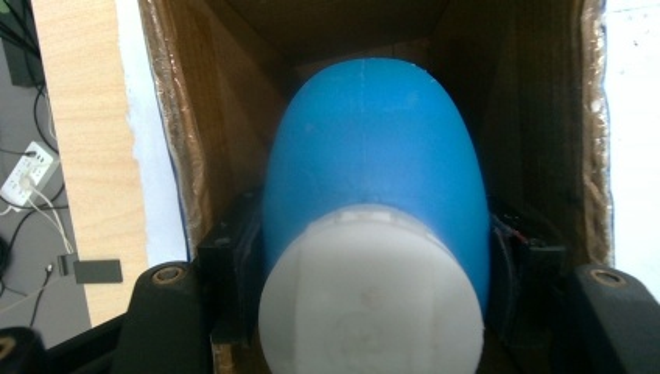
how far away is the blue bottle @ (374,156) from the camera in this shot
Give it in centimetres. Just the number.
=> 7.4
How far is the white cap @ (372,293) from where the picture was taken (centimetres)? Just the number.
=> 5.8
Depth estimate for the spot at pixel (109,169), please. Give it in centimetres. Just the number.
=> 28.6
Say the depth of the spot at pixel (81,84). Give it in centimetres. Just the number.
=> 28.0
